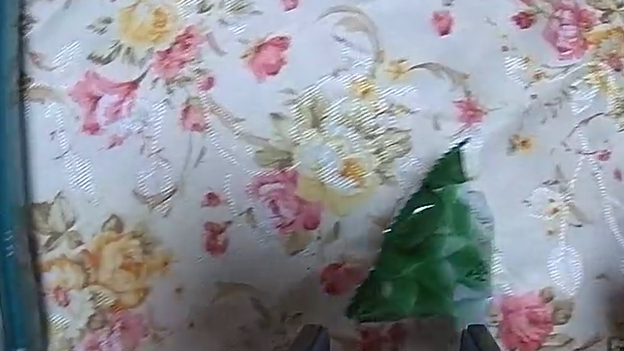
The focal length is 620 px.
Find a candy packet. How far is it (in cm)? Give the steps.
Position in the image: (429, 253)
Endpoints: (418, 321), (429, 170)
Apparent size = sqrt((429 - 418)^2 + (321 - 170)^2) = 151 px
Real size ≈ 4.8 cm
Depth = focal length * real size / apparent size = 620 * 4.8 / 151 = 19.7 cm
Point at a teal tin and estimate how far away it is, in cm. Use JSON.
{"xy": [11, 121], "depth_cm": 18.2}
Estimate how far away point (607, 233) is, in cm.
23.4
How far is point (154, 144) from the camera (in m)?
0.207
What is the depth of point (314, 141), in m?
0.217
